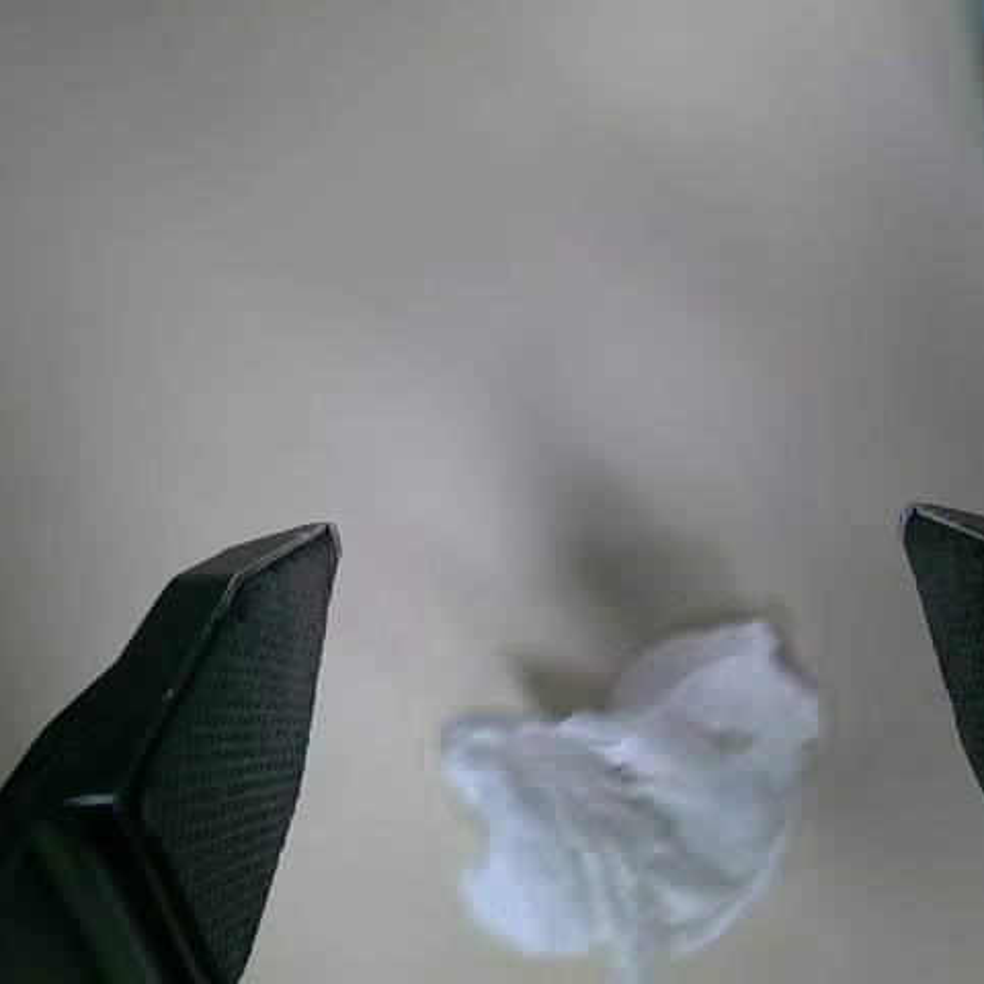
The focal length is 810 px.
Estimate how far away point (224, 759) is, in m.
0.066
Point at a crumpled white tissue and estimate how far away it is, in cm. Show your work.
Position in the image: (640, 823)
Opposite edges: (465, 882), (812, 752)
Span in the image = √((812 - 465)² + (882 - 752)²) = 371 px
True span ≈ 6.9 cm
Depth = focal length × true span / span in the image = 810 × 6.9 / 371 = 15.1 cm
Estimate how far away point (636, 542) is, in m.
0.167
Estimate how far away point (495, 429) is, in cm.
17.4
